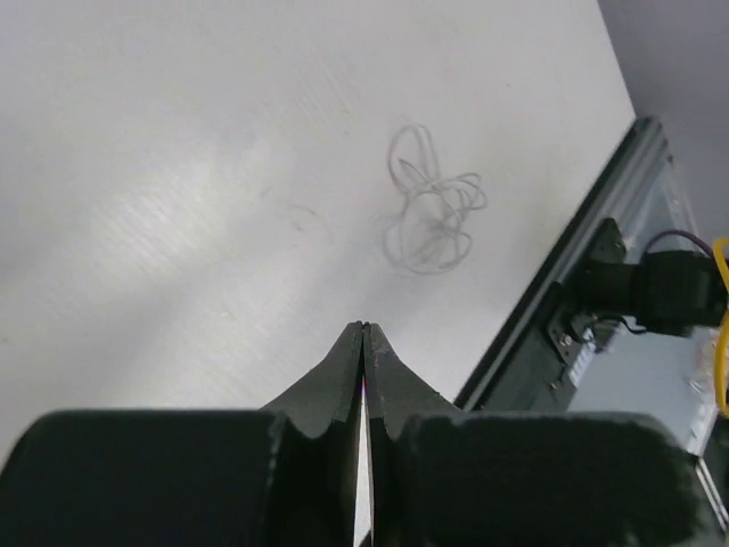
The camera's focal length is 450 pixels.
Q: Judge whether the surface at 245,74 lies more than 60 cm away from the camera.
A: no
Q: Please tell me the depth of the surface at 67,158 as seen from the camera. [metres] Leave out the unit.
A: 0.245
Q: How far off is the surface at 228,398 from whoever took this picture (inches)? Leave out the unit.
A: 12.0
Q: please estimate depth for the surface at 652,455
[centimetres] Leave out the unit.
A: 3.1
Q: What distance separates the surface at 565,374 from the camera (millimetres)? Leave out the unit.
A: 542
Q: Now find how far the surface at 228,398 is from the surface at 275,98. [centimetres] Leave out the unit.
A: 21.1
